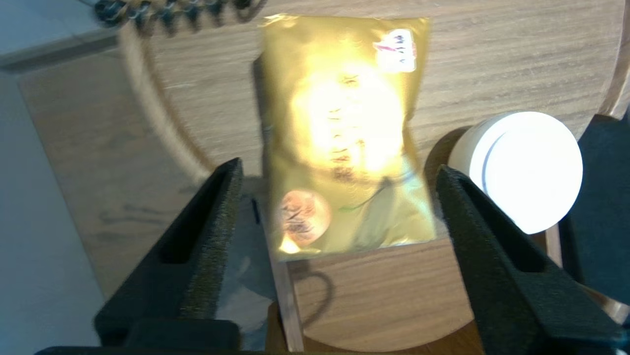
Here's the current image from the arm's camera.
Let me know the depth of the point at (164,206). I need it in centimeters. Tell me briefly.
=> The camera sees the point at (164,206) at a depth of 78.3 cm.
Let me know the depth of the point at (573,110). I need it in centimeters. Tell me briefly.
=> The camera sees the point at (573,110) at a depth of 27.8 cm.
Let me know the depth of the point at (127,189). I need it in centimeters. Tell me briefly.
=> The camera sees the point at (127,189) at a depth of 77.4 cm.
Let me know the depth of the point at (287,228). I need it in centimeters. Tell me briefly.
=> The camera sees the point at (287,228) at a depth of 18.1 cm.
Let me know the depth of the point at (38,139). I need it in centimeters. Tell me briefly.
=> The camera sees the point at (38,139) at a depth of 75.2 cm.
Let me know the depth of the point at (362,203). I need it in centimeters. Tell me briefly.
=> The camera sees the point at (362,203) at a depth of 17.7 cm.
